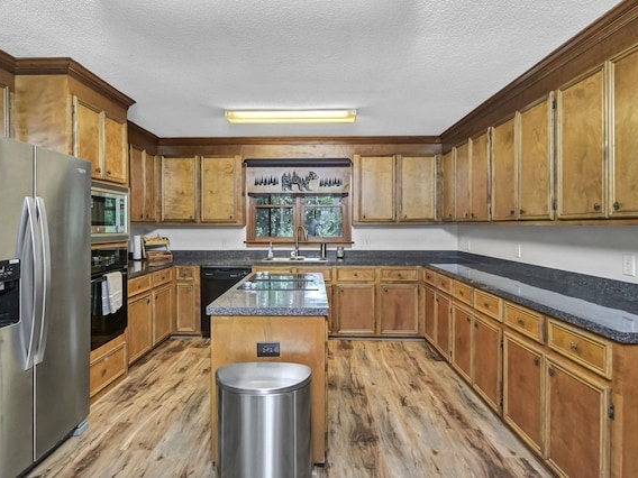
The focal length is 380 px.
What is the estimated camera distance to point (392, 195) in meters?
4.96

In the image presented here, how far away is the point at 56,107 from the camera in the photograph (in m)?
2.61

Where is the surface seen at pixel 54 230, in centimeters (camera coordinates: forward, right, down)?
(228, -160, -5)

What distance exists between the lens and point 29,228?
6.67 feet

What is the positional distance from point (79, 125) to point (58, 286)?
1.21 meters

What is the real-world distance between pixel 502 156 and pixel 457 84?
0.72 meters

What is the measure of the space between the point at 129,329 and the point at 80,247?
4.56 feet

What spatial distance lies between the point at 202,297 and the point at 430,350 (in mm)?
2765

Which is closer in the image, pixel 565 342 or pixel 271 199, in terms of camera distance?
pixel 565 342

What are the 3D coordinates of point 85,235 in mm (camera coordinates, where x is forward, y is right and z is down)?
(2572, -1591, -27)

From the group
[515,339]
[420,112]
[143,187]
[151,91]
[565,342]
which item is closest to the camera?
[565,342]

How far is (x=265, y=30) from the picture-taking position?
7.23 ft

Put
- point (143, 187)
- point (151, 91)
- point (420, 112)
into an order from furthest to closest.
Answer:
point (143, 187)
point (420, 112)
point (151, 91)

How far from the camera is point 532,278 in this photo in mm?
3226

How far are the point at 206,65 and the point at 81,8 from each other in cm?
82

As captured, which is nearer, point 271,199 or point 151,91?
point 151,91

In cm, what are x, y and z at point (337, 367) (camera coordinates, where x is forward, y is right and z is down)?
(378, 18, 126)

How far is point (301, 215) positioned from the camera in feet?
17.3

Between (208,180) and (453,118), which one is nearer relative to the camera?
(453,118)

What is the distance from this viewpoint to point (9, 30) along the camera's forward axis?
2194 millimetres

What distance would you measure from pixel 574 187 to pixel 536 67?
0.94m

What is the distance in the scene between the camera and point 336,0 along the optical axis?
193 centimetres

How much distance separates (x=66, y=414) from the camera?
7.89ft
